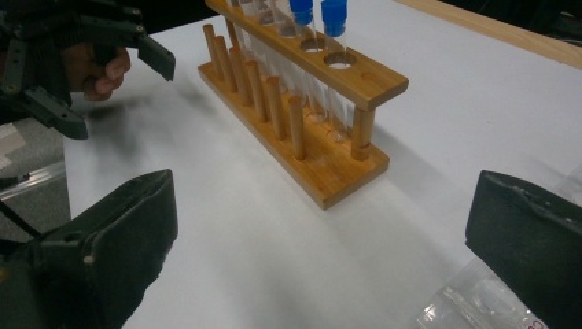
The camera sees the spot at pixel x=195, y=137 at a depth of 29.1 centimetres.
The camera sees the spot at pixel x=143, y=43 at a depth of 26.8 centimetres.
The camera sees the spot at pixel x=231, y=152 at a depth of 27.3 centimetres.
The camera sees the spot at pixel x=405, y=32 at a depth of 40.6 centimetres.
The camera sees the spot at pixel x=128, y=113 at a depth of 32.7 centimetres.
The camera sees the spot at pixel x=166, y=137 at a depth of 29.4 centimetres.
